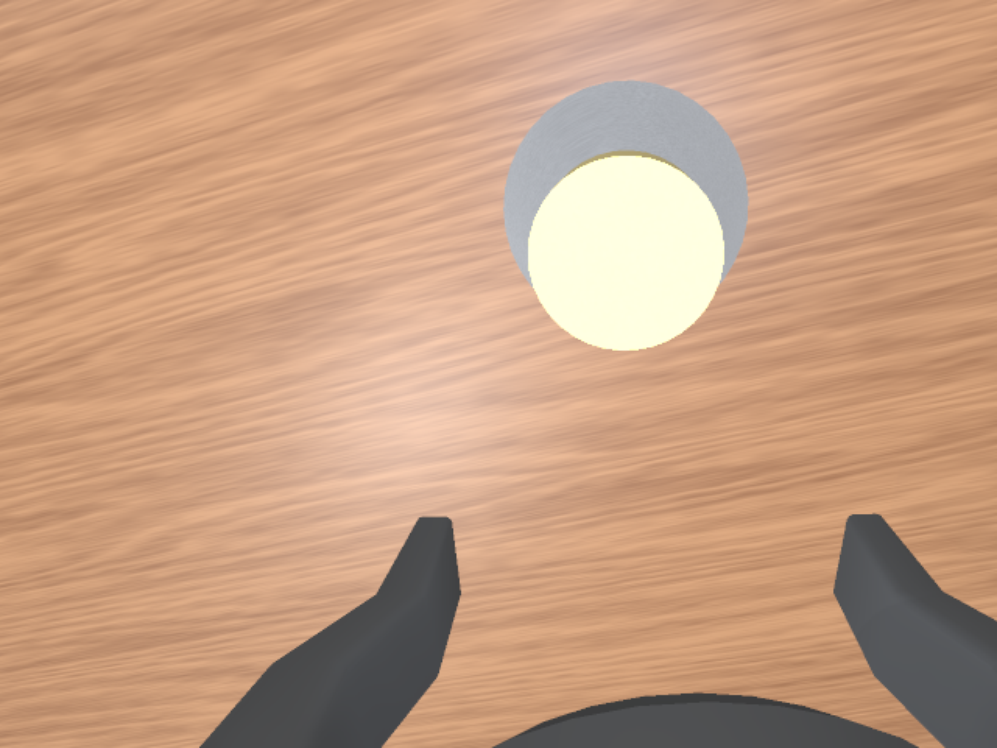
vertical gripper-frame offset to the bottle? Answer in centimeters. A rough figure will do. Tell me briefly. 7 centimetres up in the tool frame.
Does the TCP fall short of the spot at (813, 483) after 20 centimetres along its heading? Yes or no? no
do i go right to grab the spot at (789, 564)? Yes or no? yes
